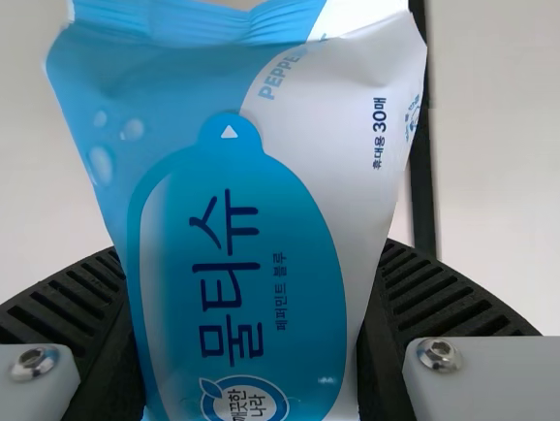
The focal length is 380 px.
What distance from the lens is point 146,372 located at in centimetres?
8.0

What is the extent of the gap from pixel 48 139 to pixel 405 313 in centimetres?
24.6

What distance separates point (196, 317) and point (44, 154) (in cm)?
21.9

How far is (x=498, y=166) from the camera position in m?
0.243

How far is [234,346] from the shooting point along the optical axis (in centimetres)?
7.7

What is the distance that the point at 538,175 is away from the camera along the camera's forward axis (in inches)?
9.60

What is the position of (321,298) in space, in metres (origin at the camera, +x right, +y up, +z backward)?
(0.008, -0.018, -0.076)

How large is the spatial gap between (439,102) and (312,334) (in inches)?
8.36

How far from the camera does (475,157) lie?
0.798ft

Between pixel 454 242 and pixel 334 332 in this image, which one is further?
pixel 454 242

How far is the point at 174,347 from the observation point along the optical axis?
0.255 feet

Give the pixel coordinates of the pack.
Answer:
(239, 199)

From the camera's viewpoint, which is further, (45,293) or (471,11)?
(471,11)

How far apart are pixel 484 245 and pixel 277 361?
0.704ft

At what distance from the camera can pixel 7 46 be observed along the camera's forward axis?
23.9 cm

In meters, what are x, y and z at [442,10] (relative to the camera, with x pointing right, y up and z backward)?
(0.103, 0.127, -0.240)

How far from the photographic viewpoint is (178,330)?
0.251 feet
